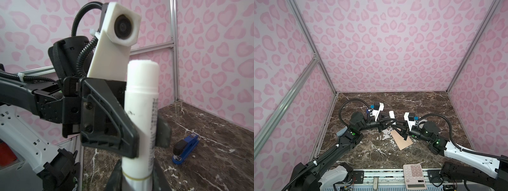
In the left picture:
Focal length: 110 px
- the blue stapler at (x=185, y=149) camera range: 39.2 cm
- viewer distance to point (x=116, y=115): 7.4 cm
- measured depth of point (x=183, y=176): 34.2 cm
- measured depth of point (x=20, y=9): 48.8 cm
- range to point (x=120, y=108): 7.8 cm
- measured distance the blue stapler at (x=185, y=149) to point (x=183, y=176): 8.6 cm
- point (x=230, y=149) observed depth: 37.5 cm
